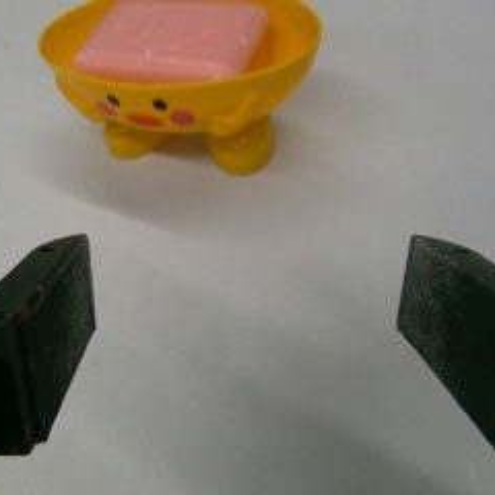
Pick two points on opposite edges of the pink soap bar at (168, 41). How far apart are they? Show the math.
True span ≈ 7.3 cm
Endpoints: (90, 40), (259, 43)
Span in pixels = √((259 - 90)² + (43 - 40)²) = 169 px
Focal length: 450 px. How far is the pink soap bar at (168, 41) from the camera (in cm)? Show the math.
Depth = focal length · true span / span in pixels = 450 · 7.3 / 169 = 19.4 cm
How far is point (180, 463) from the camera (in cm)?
14.7
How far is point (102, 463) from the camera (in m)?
0.151
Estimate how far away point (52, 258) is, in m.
0.088
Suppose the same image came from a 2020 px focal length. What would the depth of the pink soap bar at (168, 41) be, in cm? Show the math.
Depth = focal length · true span / span in pixels = 2020 · 7.3 / 169 = 87.3 cm
